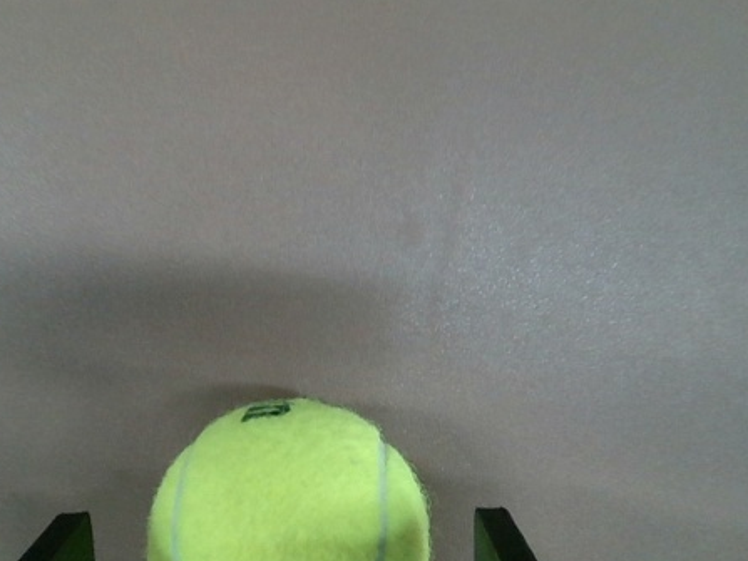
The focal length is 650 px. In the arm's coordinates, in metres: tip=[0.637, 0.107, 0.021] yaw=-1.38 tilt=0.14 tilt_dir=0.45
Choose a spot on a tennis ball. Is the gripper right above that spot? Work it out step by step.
Tennis ball: pixel (286, 556)
Where the gripper would land: (284, 523)
Gap right in the image: about 0.004 m
Gap up in the image: about 0.004 m
Image right, in the arm's axes = (cos(yaw), sin(yaw)) = (cos(-1.38), sin(-1.38)) = (0.190, -0.982)
Image up, in the arm's axes = (-sin(yaw), cos(yaw)) = (0.982, 0.190)
Move = gap right * image right + gap up * image up = 0.004 * (0.190, -0.982) + 0.004 * (0.982, 0.190) = (0.005, -0.003) m
New position = tip + move = (0.637, 0.107) + (0.005, -0.003) = (0.642, 0.104) m
Length of the move = sqrt(0.005^2 + (-0.003)^2) = 0.006 m
Lined up (within 0.02 m)? 0.006 < 0.02, so yes
